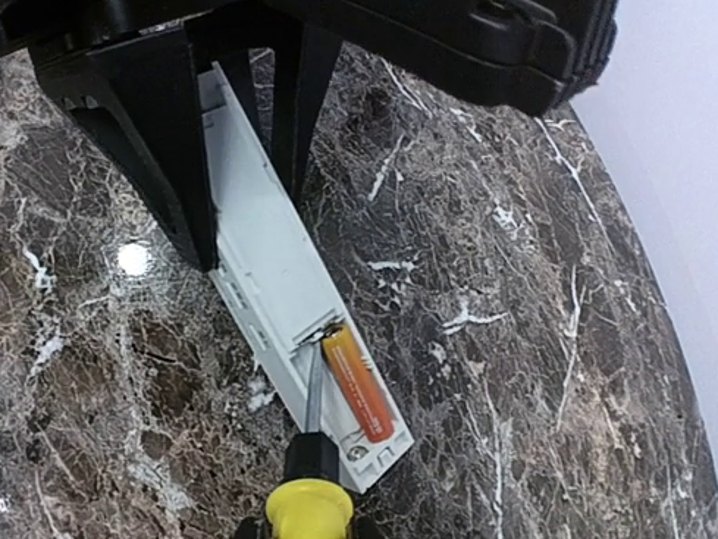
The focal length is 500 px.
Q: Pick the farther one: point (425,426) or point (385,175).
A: point (385,175)
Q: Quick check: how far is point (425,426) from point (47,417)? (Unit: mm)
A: Estimated: 234 millimeters.
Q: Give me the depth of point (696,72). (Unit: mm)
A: Point (696,72) sits about 484 millimeters away.
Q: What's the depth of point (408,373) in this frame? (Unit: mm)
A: Roughly 335 millimeters.
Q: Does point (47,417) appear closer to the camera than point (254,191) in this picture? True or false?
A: False.
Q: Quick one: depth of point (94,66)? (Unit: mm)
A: The camera is 85 millimeters from point (94,66).
